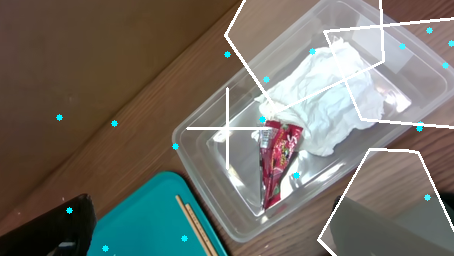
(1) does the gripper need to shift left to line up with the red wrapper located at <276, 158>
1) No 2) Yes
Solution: 1) No
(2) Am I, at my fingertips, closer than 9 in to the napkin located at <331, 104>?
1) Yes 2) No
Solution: 2) No
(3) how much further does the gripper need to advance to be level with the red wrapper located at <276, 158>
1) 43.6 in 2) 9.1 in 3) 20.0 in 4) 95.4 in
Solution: 2) 9.1 in
